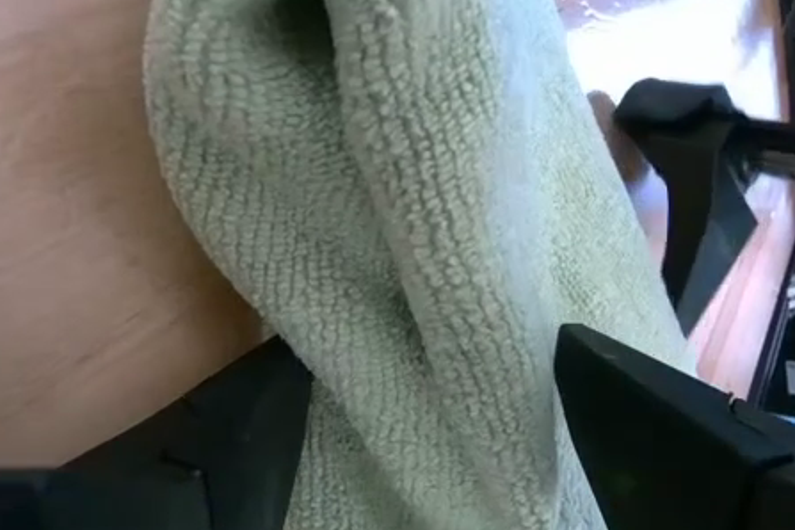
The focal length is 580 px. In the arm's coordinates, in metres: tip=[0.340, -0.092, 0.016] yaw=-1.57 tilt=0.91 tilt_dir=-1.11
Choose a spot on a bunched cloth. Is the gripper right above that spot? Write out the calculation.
Bunched cloth: at (404, 267)
Going straight down, the gripper lands at: (426, 354)
Error right in the image ≈ -0.020 m
Error up in the image ≈ 0.017 m
Image right, in the arm's axes = (cos(yaw), sin(yaw)) = (cos(-1.57), sin(-1.57)) = (0.001, -1.000)
Image up, in the arm's axes = (-sin(yaw), cos(yaw)) = (1.000, 0.001)
Move = error right × image right + error up × image up = -0.020 × (0.001, -1.000) + 0.017 × (1.000, 0.001) = (0.017, 0.020) m
New position = tip + move = (0.340, -0.092) + (0.017, 0.020) = (0.357, -0.072) m
Distance to move = √(0.017² + 0.020²) = 0.026 m
Lined up (within 0.02 m)? 0.026 ≥ 0.02, so no
